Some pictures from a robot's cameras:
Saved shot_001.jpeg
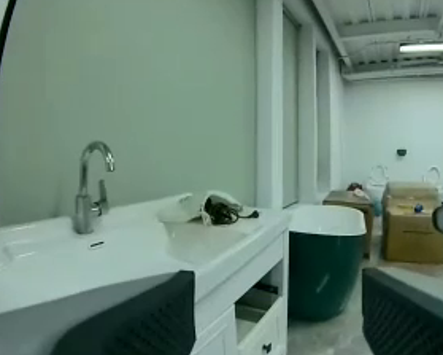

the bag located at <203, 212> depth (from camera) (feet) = 2.6
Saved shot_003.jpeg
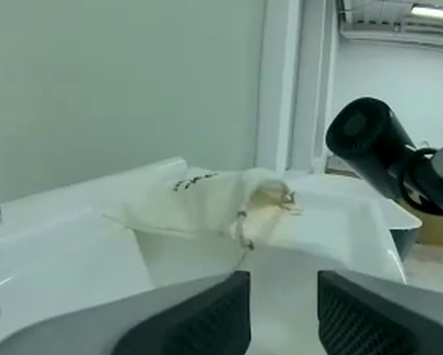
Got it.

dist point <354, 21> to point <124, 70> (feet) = 14.5
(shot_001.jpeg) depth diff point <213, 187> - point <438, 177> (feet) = -5.4
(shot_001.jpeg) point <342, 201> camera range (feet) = 6.9
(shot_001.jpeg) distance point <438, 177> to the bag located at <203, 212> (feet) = 14.6
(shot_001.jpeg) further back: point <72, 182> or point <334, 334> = point <334, 334>
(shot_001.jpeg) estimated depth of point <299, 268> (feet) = 3.8
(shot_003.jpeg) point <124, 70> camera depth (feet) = 1.9
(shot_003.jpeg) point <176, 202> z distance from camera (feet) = 1.3
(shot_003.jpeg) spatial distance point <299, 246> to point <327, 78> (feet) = 9.4
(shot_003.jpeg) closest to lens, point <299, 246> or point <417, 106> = point <299, 246>
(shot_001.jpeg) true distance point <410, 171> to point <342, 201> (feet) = 8.9
